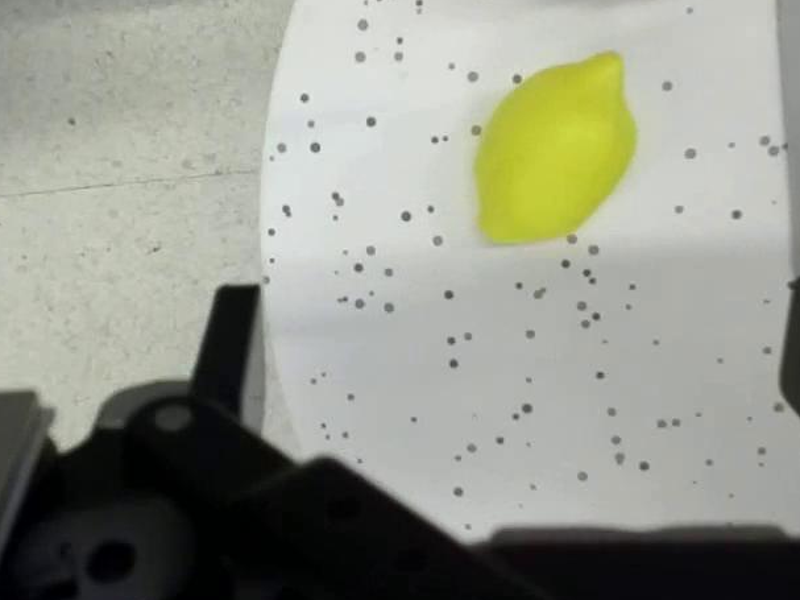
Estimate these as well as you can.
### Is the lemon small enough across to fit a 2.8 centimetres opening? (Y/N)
N

